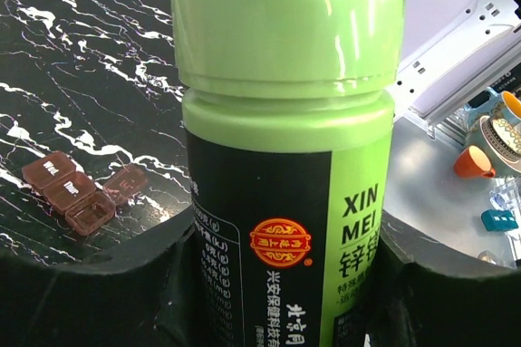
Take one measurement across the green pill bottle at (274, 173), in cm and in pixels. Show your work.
Real size ≈ 4.6 cm
Edges: (189, 173), (386, 173)
Size in pixels = 386 - 189 = 197 px
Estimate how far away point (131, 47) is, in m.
0.504
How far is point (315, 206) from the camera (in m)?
0.073
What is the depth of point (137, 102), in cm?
45.7
